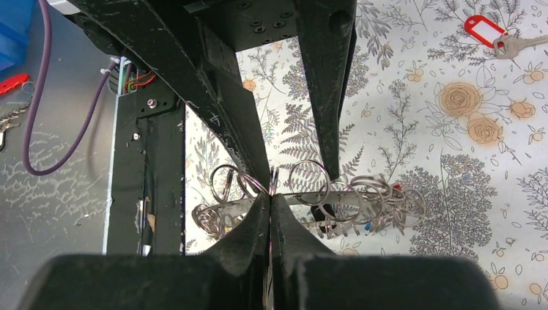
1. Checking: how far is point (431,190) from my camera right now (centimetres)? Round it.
Depth: 31 cm.
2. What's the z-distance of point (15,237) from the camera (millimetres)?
The depth is 495 mm.
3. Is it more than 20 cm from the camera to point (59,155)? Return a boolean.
true
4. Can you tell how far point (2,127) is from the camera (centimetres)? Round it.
I'd say 59 cm.
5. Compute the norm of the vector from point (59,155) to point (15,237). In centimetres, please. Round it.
Best guess: 15 cm.
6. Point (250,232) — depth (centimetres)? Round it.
9 cm or so.
